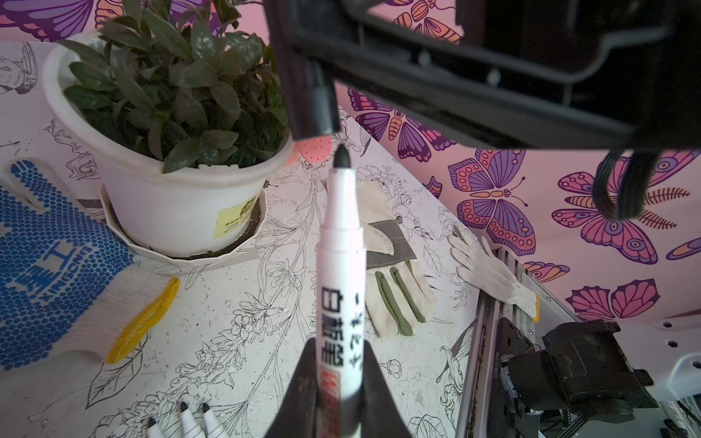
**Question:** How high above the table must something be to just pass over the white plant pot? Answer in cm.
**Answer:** 14.3 cm.

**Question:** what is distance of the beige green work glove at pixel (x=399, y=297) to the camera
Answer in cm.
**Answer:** 35.5 cm.

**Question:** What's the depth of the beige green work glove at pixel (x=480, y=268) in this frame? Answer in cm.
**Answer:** 50.7 cm.

